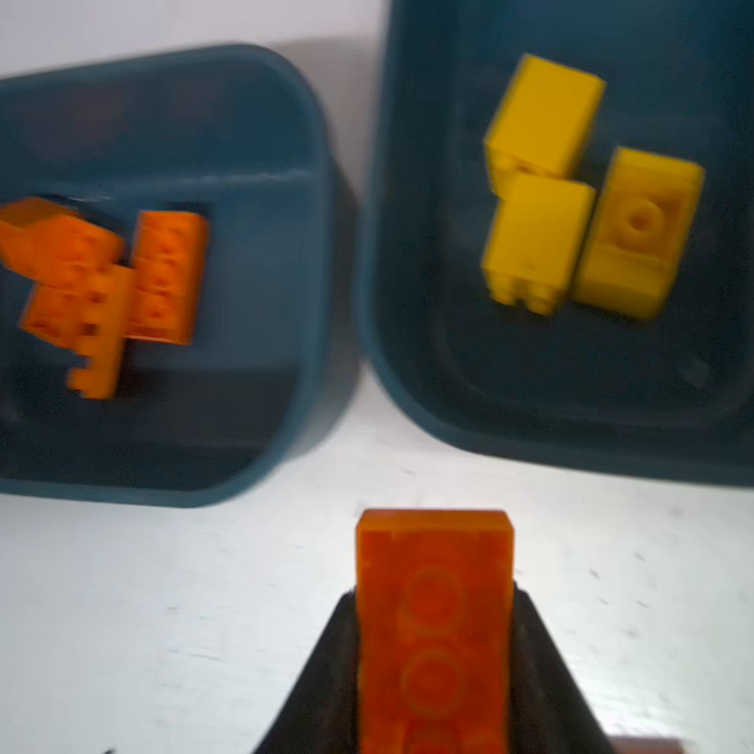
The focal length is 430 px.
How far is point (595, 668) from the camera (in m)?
0.174
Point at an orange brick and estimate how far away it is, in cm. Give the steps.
Location: (433, 558)
Opposite edges: (360, 632), (509, 632)
Size in the image = 509 - 360 = 149 px
Actual size ≈ 2.8 cm
Depth = focal length * actual size / size in the image = 430 * 2.8 / 149 = 8.1 cm
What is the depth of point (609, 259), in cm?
16.6
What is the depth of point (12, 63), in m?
0.280
